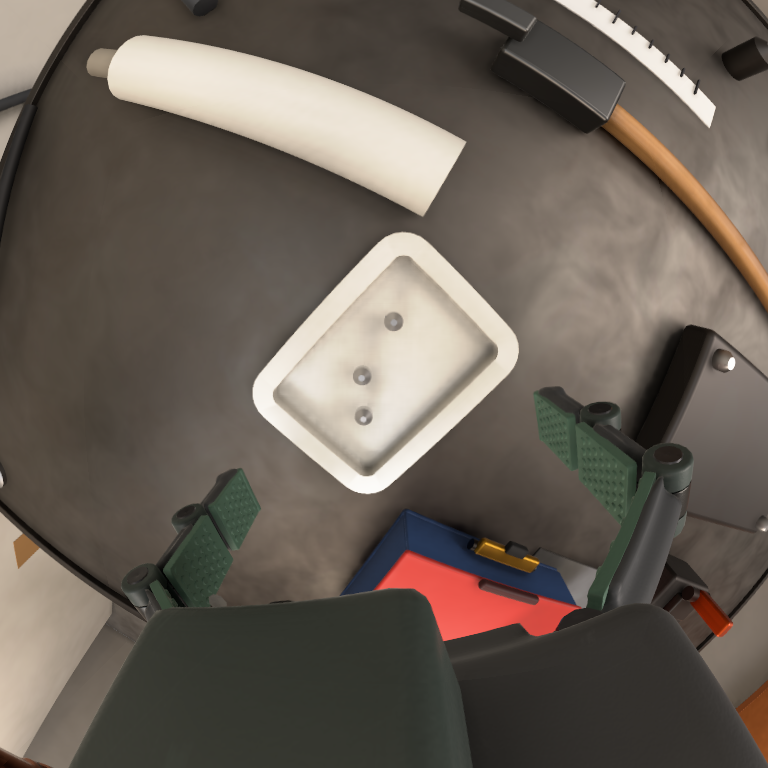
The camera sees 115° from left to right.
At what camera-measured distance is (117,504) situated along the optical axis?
31.0 cm

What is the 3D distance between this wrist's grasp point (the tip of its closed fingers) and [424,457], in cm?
12.8

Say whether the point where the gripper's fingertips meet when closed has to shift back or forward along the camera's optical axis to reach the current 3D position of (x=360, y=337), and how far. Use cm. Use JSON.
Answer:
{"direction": "forward", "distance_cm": 9.4}

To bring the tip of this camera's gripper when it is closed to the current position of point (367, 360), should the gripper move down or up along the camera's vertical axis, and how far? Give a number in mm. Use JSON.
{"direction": "up", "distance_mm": 49}

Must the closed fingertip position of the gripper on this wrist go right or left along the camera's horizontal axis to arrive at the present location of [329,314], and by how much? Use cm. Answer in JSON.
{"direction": "left", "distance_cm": 3.8}

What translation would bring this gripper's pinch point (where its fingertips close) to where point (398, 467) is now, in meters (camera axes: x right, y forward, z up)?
(0.008, 0.105, -0.028)

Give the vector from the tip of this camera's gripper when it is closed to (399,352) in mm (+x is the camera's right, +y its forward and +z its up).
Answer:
(8, 97, 55)

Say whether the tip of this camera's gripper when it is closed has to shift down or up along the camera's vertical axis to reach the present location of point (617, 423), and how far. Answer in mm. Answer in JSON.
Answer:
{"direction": "up", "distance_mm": 19}

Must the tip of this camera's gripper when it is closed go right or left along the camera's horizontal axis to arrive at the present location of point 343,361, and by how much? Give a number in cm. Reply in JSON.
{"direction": "left", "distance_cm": 3.1}

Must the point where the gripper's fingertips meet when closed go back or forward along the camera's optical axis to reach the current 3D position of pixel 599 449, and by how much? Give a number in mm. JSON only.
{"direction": "back", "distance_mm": 65}

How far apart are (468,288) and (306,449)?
15.9 cm

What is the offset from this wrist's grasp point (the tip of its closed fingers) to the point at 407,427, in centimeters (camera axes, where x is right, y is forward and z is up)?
(1.5, 11.1, 0.0)

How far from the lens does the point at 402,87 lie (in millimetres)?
215

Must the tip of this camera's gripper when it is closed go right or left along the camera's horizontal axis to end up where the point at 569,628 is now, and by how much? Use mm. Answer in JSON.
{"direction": "right", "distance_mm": 23}

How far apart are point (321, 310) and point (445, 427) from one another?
4.60 inches

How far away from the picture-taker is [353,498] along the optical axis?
302 mm

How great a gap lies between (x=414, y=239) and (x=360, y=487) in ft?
0.589

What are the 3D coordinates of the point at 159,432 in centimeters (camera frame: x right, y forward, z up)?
(-19.2, 28.7, -4.2)

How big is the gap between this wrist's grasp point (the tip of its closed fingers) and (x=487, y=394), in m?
0.116

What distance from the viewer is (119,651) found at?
1.412m
